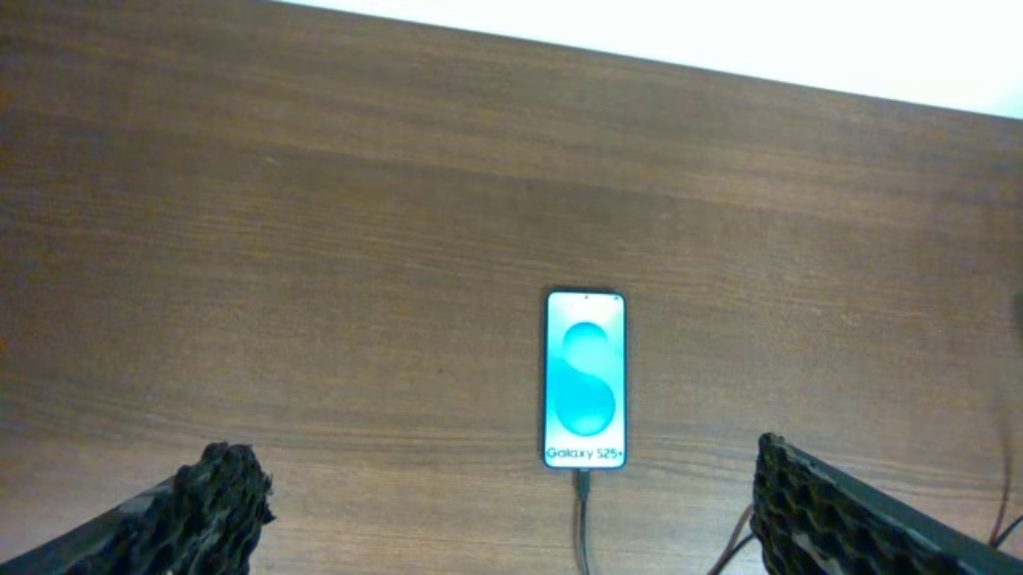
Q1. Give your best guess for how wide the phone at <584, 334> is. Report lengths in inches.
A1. 2.9 inches

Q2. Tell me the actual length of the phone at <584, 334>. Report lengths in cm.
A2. 16.1 centimeters

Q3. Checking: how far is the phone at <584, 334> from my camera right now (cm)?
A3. 47.9 centimeters

